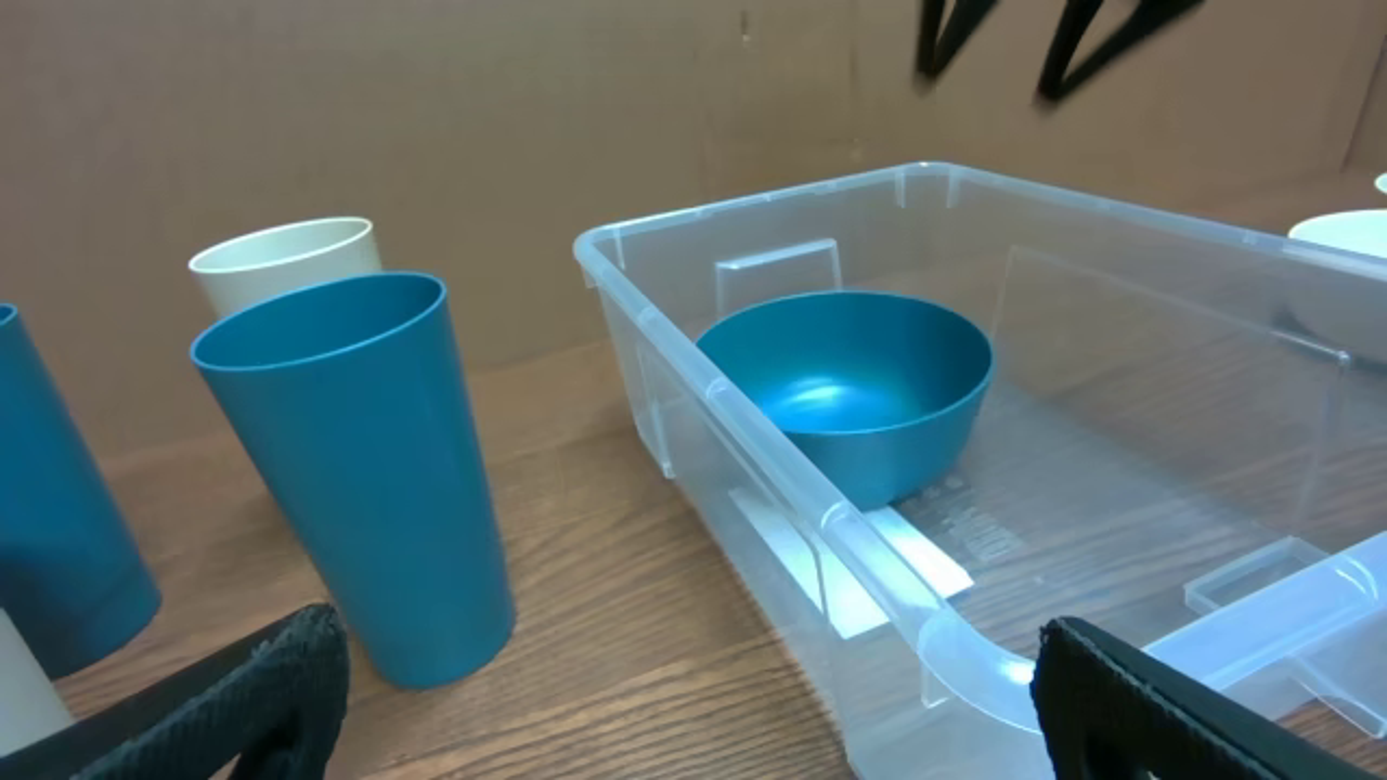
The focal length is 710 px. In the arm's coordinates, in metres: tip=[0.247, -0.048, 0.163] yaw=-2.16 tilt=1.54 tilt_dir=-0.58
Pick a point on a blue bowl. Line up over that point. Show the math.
Blue bowl: pixel (859, 367)
Going straight down, the gripper lands: below the image
Gap right in the image ≈ 0.092 m
Gap up in the image ≈ 0.352 m
Image right, in the arm's axes = (cos(yaw), sin(yaw)) = (cos(-2.16), sin(-2.16)) = (-0.556, -0.831)
Image up, in the arm's axes = (-sin(yaw), cos(yaw)) = (0.831, -0.556)
Move = gap right × image right + gap up × image up = 0.092 × (-0.556, -0.831) + 0.352 × (0.831, -0.556) = (0.241, -0.272) m
Goal = tip + move = (0.247, -0.048) + (0.241, -0.272) = (0.488, -0.320) m
Distance to move = √(0.241² + (-0.272)²) = 0.363 m
Already lined up (within 0.02 m)? 0.363 ≥ 0.02, so no
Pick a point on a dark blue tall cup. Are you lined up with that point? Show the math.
Dark blue tall cup: pixel (330, 367)
Going straight down, the gripper lands: below the image
Gap right in the image ≈ -0.121 m
Gap up in the image ≈ 0.137 m
Image right, in the arm's axes = (cos(yaw), sin(yaw)) = (cos(-2.16), sin(-2.16)) = (-0.556, -0.831)
Image up, in the arm's axes = (-sin(yaw), cos(yaw)) = (0.831, -0.556)
Move = gap right × image right + gap up × image up = -0.121 × (-0.556, -0.831) + 0.137 × (0.831, -0.556) = (0.181, 0.024) m
Goal = tip + move = (0.247, -0.048) + (0.181, 0.024) = (0.428, -0.024) m
Distance to move = √(0.181² + 0.024²) = 0.183 m
Lined up (within 0.02 m)? 0.183 ≥ 0.02, so no
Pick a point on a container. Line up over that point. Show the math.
Container: pixel (1158, 501)
Going straight down, the gripper lands: below the image
Gap right in the image ≈ 0.223 m
Gap up in the image ≈ 0.227 m
Image right, in the arm's axes = (cos(yaw), sin(yaw)) = (cos(-2.16), sin(-2.16)) = (-0.556, -0.831)
Image up, in the arm's axes = (-sin(yaw), cos(yaw)) = (0.831, -0.556)
Move = gap right × image right + gap up × image up = 0.223 × (-0.556, -0.831) + 0.227 × (0.831, -0.556) = (0.065, -0.312) m
Goal = tip + move = (0.247, -0.048) + (0.065, -0.312) = (0.312, -0.360) m
Distance to move = √(0.065² + (-0.312)²) = 0.319 m
Already lined up (within 0.02 m)? 0.319 ≥ 0.02, so no
